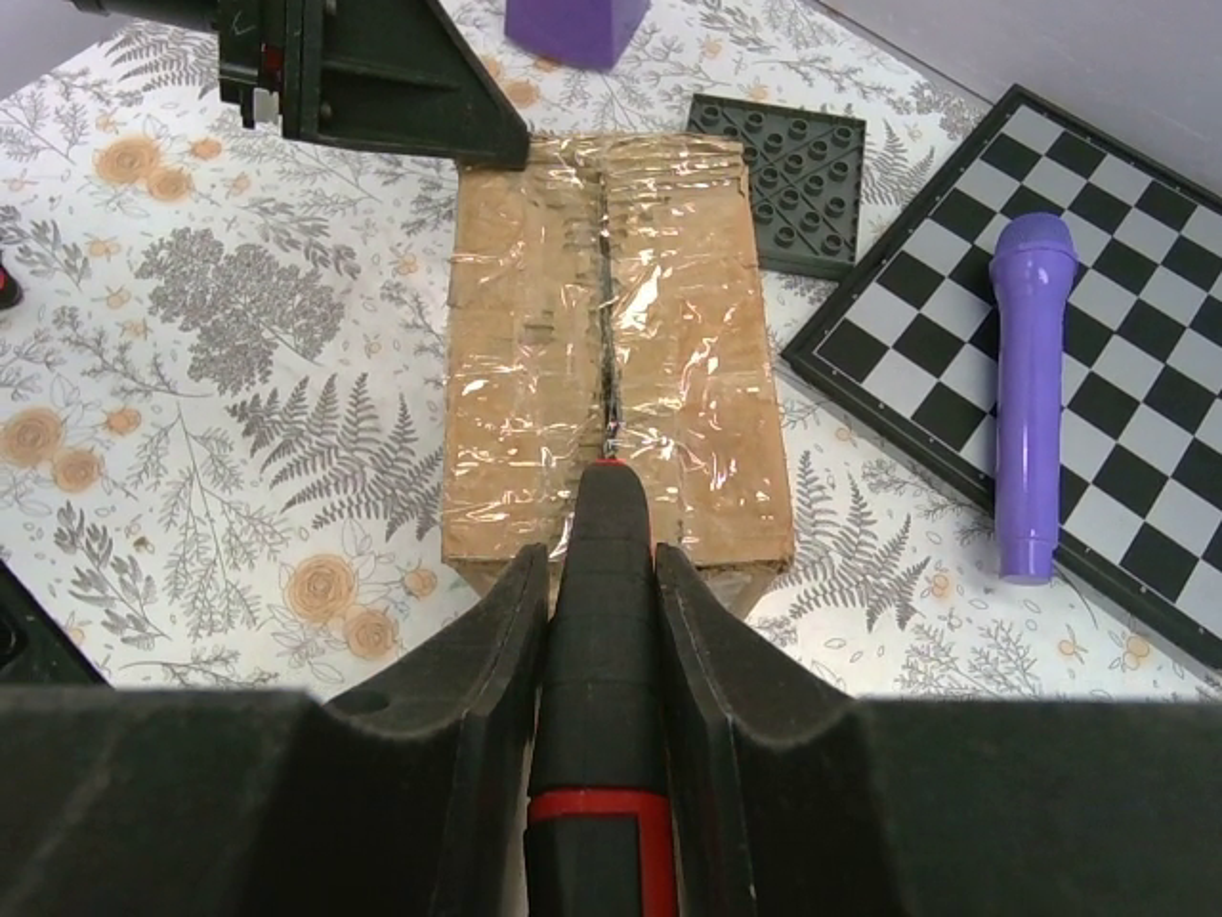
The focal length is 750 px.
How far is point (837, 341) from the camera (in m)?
0.48
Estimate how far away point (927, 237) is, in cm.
50.8
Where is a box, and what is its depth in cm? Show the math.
Pixel: (608, 253)
Opposite edges: (450, 364), (772, 377)
Apparent size = √((772 - 450)² + (377 - 364)²) = 322 px
Actual size ≈ 10.5 cm
Distance from the camera = focal length · actual size / apparent size = 750 · 10.5 / 322 = 24.5 cm
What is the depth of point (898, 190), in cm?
54.9
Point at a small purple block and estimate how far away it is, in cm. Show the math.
Pixel: (579, 33)
Opposite edges: (506, 35), (632, 35)
Apparent size = 632 - 506 = 126 px
Actual size ≈ 9.9 cm
Distance from the camera = focal length · actual size / apparent size = 750 · 9.9 / 126 = 58.9 cm
